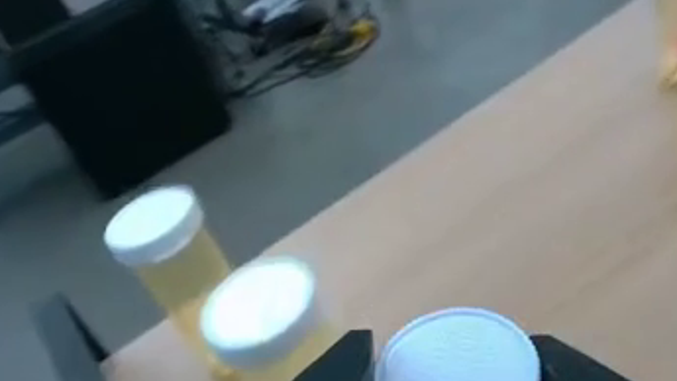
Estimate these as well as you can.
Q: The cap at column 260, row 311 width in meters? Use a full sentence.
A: The real-world width of the cap at column 260, row 311 is close to 0.026 meters.
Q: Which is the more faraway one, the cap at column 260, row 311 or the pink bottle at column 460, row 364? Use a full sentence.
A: Between the cap at column 260, row 311 and the pink bottle at column 460, row 364, the greater distance from the camera belongs to the cap.
